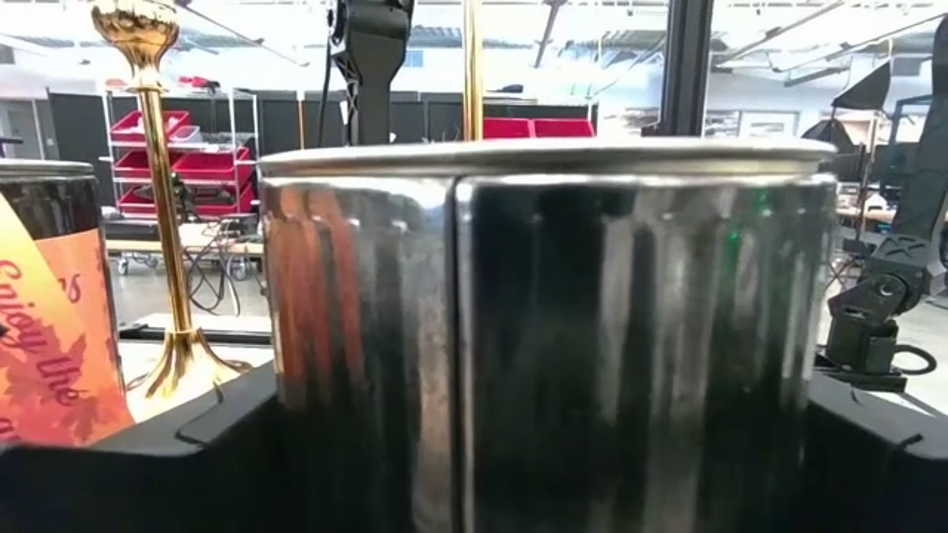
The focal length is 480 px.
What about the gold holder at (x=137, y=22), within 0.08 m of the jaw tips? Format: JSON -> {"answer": false}
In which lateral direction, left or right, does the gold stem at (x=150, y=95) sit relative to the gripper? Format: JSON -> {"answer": "left"}
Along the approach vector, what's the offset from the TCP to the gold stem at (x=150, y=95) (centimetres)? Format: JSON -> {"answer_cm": 8.9}
